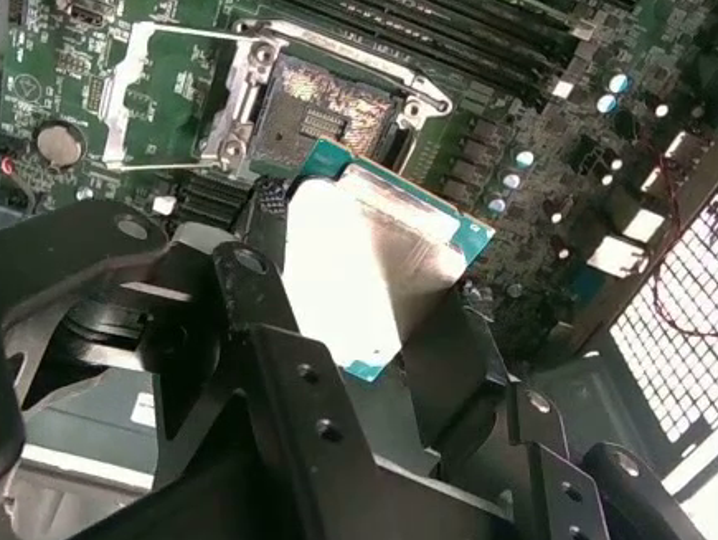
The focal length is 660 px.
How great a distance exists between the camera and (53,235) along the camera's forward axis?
0.089 metres

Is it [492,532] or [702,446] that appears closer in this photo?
[492,532]

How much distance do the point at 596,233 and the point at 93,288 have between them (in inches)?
10.76

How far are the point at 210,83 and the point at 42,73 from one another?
7.5cm

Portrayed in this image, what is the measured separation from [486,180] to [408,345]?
0.618 ft

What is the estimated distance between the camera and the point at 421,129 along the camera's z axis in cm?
30.9

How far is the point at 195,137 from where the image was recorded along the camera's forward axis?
1.006 feet

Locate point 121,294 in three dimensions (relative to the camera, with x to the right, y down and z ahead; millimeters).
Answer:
(-36, 4, 98)

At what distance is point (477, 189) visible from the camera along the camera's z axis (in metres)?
0.325

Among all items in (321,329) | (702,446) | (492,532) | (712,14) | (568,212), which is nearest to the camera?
(492,532)

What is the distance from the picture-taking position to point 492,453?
10.6cm

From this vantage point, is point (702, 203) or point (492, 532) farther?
point (702, 203)

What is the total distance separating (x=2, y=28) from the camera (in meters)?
0.289

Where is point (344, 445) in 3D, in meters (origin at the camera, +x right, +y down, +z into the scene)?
(-0.002, 0.020, 0.074)

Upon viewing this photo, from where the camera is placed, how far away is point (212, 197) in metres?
0.320

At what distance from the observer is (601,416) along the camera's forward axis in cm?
29.4

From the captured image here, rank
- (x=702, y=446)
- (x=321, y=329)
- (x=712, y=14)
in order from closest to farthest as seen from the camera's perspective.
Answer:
(x=321, y=329), (x=702, y=446), (x=712, y=14)

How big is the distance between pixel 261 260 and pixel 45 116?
238 millimetres

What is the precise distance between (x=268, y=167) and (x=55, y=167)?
0.335 ft

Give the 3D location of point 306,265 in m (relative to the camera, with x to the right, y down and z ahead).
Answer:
(-0.011, -0.001, 0.141)

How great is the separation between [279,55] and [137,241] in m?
0.206

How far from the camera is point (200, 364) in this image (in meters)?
0.102

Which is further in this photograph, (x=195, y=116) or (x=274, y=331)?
(x=195, y=116)
